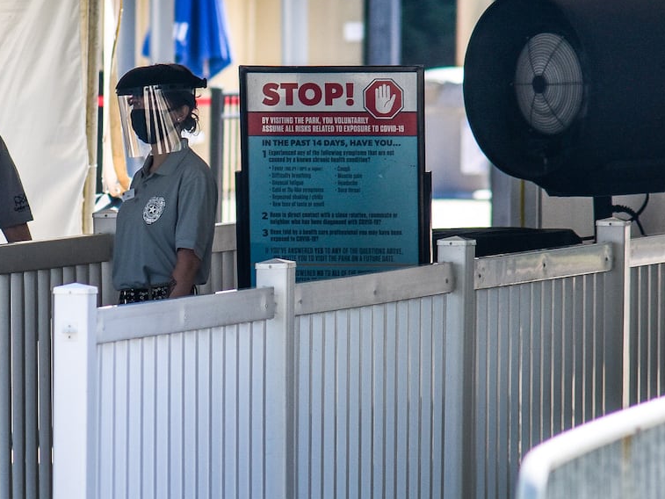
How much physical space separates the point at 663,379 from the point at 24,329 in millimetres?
2515

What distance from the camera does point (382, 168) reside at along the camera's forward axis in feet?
50.4

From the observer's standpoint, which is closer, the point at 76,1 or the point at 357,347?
the point at 357,347

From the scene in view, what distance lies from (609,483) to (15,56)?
14848 millimetres

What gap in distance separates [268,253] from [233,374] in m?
3.52

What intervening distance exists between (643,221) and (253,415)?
7569 mm

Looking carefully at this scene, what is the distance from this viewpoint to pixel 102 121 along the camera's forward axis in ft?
77.4

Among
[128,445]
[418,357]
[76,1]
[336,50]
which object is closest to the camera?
[128,445]

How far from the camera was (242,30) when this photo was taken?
6761 cm

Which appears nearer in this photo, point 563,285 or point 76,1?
point 563,285

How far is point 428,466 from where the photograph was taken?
13835mm

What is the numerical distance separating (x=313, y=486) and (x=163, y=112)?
2.71 metres

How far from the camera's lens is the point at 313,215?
15.6 meters

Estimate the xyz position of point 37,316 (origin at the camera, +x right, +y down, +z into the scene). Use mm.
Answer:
(-1139, 259, 15635)

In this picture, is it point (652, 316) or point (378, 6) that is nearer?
point (652, 316)

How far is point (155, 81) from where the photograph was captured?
15.2 metres

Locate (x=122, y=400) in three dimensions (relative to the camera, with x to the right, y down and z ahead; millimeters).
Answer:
(-592, 425, 11423)

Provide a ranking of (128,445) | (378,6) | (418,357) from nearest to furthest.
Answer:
(128,445), (418,357), (378,6)

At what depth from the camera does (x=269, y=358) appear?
41.3 feet

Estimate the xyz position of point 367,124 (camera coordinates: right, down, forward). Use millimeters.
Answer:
(133, -475, 15412)

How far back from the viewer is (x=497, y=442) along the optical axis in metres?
14.4

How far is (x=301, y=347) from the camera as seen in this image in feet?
41.9

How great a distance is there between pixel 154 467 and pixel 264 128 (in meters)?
4.21
